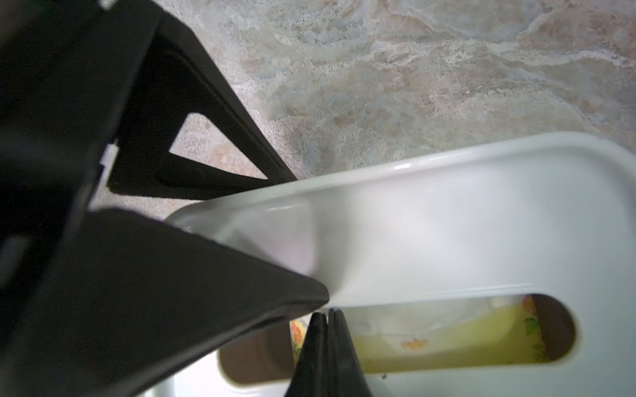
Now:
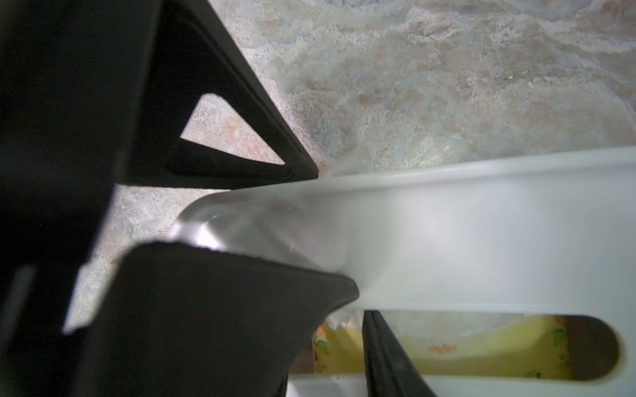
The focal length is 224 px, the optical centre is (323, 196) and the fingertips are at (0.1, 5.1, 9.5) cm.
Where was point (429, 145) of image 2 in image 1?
[401, 156]
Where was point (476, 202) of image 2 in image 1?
[438, 192]
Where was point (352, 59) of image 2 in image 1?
[326, 87]
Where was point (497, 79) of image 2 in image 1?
[456, 94]
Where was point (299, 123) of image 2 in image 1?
[281, 146]
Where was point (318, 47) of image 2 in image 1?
[295, 79]
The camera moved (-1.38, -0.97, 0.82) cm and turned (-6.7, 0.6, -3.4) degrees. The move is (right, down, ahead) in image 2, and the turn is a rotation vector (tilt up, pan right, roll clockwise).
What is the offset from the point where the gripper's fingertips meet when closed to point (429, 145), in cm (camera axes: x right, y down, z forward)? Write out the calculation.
In image 1: (401, 156)
Lens distortion: small
Corrected for the turn = (401, 156) rotated by (6.7, -0.6, 3.4) degrees = (404, 133)
Disparity in x = 404 - 429 = -25 px
Pixels from centre = 404 - 323 = 81 px
Depth = (focal length * move right - pixels from centre * move ahead) / disparity = (224 * (-1.38) - 81 * 0.82) / (-25) = (-309.12 - 66.42) / (-25) = -375.54 / (-25) = 15.0 cm
Right of the camera ~ 7.1 cm
Down from the camera ~ -3.2 cm
Offset = (right, down, depth) - fingertips = (7.1, -3.2, 15.0) - (0.1, 5.1, 9.5) = (7.0, -8.3, 5.5) cm
Between the fingers? no
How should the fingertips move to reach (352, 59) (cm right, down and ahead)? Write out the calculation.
In image 1: (326, 87)
Lens distortion: small
Corrected for the turn = (326, 87) rotated by (6.7, -0.6, 3.4) degrees = (331, 53)
Disparity in x = 331 - 352 = -21 px
Pixels from centre = 331 - 323 = 8 px
Depth = (focal length * move right - pixels from centre * move ahead) / disparity = (224 * (-1.38) - 8 * 0.82) / (-21) = (-309.12 - 6.56) / (-21) = -315.68 / (-21) = 15.0 cm
Right of the camera ~ 2.0 cm
Down from the camera ~ -8.6 cm
Offset = (right, down, depth) - fingertips = (2.0, -8.6, 15.0) - (0.1, 5.1, 9.5) = (1.9, -13.7, 5.5) cm
Between the fingers? no
